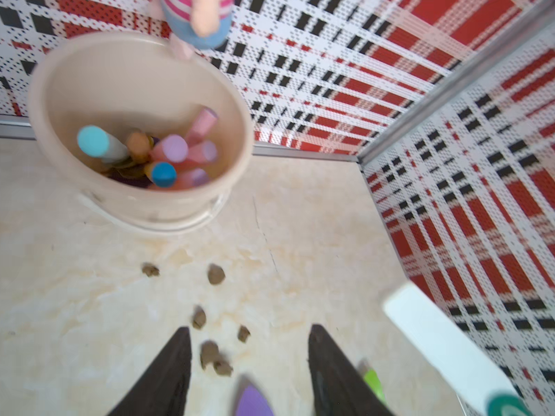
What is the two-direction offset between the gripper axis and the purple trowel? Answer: right 0.6 cm, then down 28.0 cm
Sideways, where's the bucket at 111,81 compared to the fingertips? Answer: left 16.6 cm
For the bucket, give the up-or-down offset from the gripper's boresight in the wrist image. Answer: up 8.6 cm
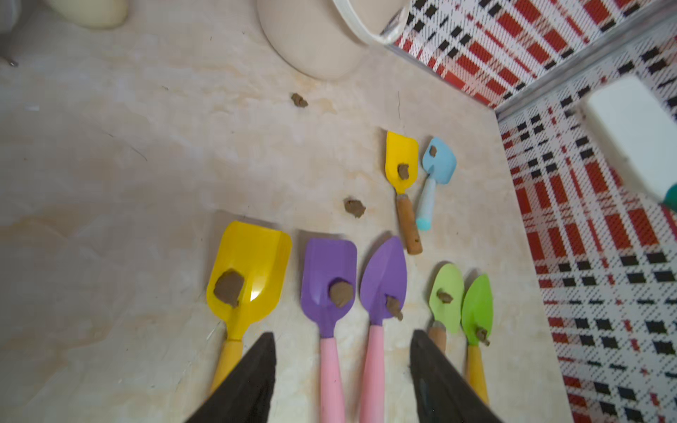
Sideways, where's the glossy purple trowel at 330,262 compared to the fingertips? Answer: left 1.4 cm
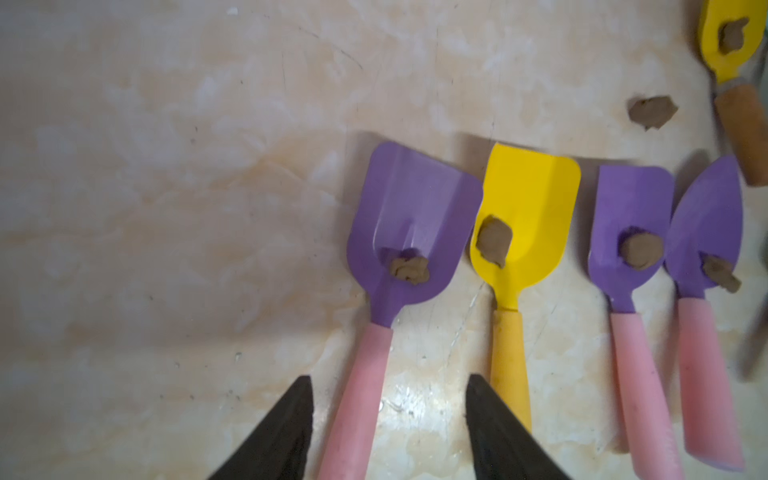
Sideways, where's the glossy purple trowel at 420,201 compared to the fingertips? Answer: right 2.1 cm
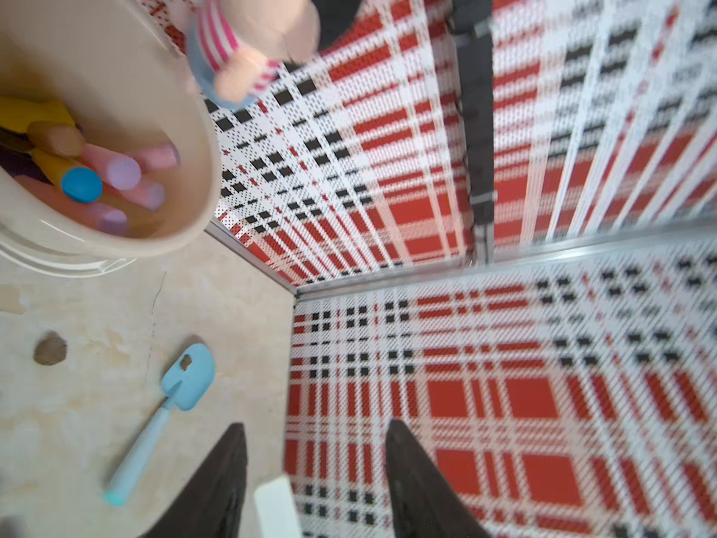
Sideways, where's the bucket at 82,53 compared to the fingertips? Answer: left 20.8 cm
